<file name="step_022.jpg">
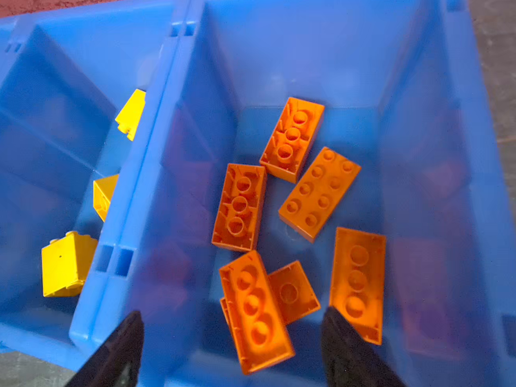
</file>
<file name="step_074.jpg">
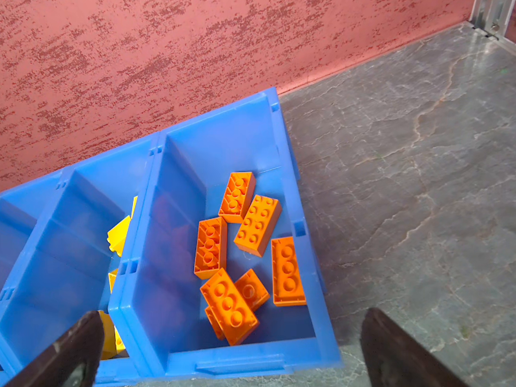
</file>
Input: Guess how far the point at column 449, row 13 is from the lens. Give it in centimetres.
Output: 44.3 cm
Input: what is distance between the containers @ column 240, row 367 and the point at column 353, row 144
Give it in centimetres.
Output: 27.5 cm
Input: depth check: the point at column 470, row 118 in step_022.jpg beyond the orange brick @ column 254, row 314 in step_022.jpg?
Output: no
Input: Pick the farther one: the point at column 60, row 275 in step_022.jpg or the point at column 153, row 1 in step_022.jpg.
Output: the point at column 60, row 275 in step_022.jpg
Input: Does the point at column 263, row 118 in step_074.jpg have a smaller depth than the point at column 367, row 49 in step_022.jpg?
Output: no
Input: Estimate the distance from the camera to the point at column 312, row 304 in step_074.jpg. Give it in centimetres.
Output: 18.1 cm
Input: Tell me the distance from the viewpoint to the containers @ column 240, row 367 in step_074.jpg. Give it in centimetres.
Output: 21.8 cm
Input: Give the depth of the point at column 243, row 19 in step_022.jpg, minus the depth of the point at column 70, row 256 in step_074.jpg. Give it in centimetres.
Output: -14.0 cm
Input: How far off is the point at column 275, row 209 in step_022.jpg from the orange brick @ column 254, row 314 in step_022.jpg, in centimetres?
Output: 7.8 cm
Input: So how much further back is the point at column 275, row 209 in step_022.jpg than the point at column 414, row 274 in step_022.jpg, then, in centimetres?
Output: 7.2 cm
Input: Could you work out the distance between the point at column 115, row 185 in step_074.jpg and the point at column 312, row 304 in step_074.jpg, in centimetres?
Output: 32.2 cm
